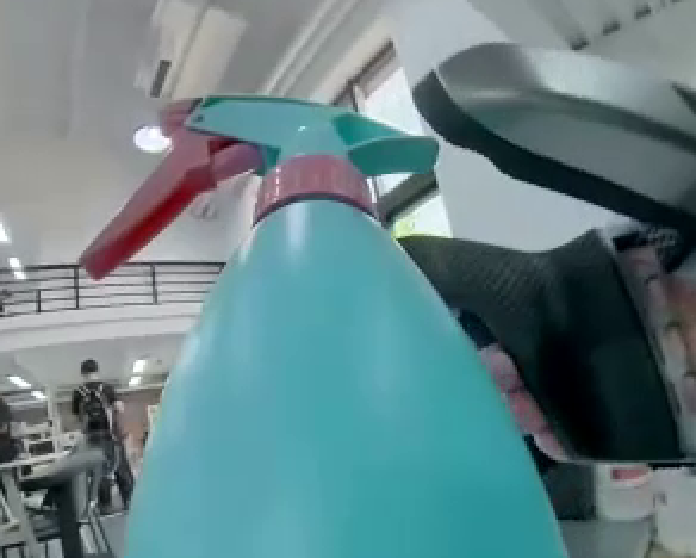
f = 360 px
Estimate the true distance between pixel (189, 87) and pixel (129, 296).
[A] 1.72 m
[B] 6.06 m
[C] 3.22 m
[C]
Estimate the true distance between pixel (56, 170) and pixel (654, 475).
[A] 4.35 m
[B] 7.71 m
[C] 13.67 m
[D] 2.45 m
[B]
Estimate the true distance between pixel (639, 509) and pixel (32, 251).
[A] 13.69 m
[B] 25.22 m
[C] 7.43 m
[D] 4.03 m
[C]
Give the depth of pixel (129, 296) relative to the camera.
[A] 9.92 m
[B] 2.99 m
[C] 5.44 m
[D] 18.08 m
[C]
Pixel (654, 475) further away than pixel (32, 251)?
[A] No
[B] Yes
[A]
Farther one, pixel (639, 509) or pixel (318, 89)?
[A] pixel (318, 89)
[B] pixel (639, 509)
[A]
